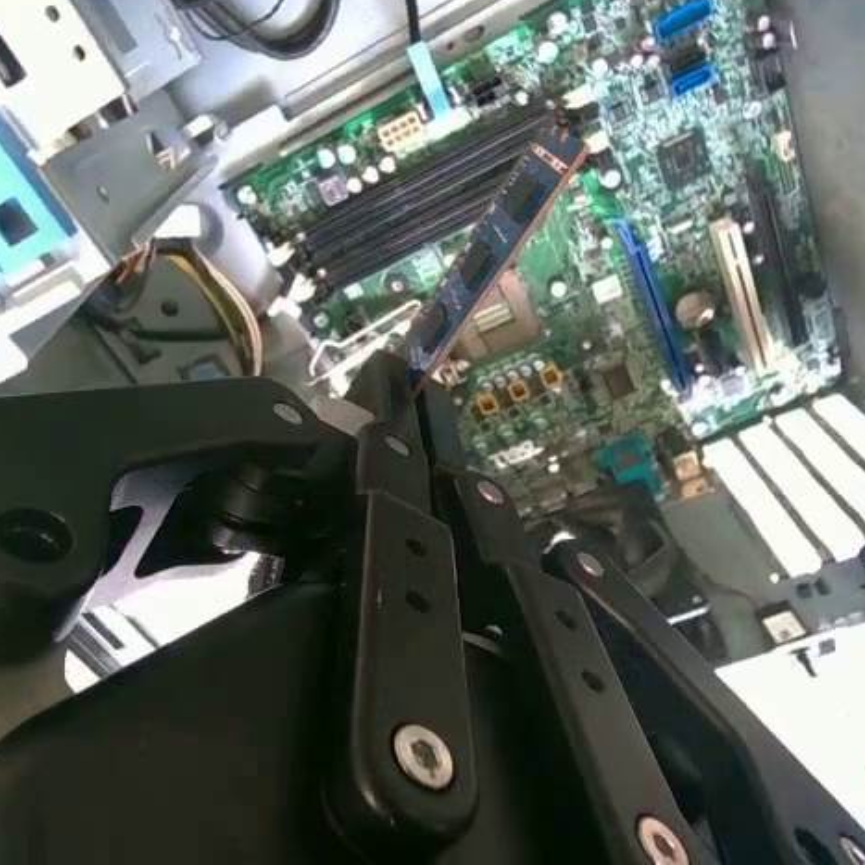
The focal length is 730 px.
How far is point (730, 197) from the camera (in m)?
0.344
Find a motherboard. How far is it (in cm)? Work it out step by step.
Location: (662, 313)
Edges: (484, 45), (676, 497)
Span in pixels = √((676 - 484)² + (497 - 45)²) = 491 px
True span ≈ 25.0 cm
Distance from the camera = focal length × true span / span in pixels = 730 × 25.0 / 491 = 37.2 cm
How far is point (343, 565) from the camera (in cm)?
9.0
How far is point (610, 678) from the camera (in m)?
0.082
